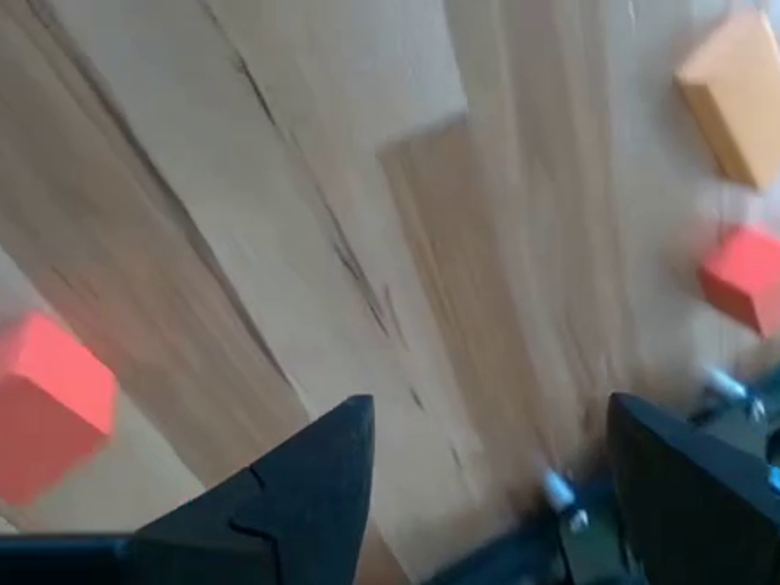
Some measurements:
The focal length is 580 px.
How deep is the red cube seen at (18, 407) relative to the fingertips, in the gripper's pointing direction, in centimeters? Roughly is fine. Ignoring sideways offset, the red cube seen at (18, 407) is ahead of the fingertips along the gripper's axis by 3 cm.
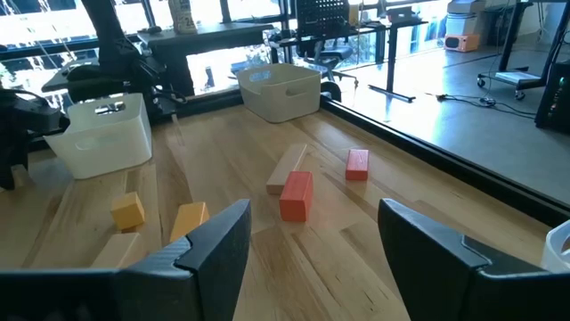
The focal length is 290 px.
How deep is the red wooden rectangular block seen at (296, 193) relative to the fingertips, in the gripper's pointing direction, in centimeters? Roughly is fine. Ignoring sideways offset, the red wooden rectangular block seen at (296, 193) is ahead of the fingertips along the gripper's axis by 20 cm.
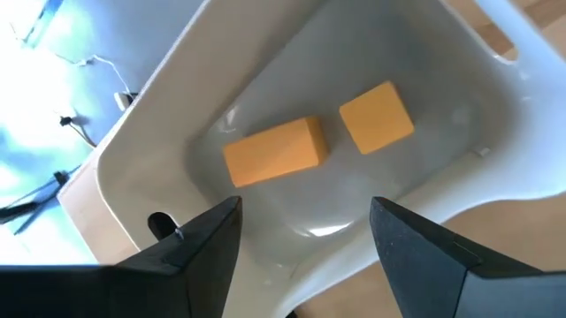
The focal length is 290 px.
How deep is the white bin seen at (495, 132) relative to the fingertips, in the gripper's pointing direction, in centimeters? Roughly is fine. Ignoring sideways offset, the white bin seen at (495, 132) is ahead of the fingertips along the gripper's axis by 5 cm.
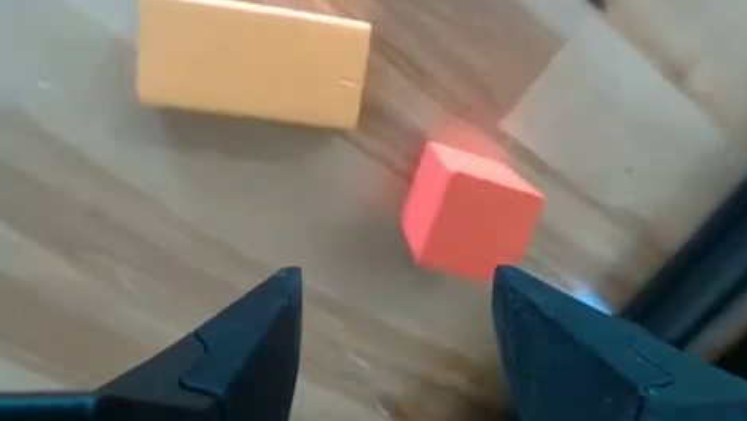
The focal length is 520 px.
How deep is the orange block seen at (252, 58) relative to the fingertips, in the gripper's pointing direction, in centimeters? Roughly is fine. Ignoring sideways offset, the orange block seen at (252, 58) is ahead of the fingertips along the gripper's axis by 5 cm.
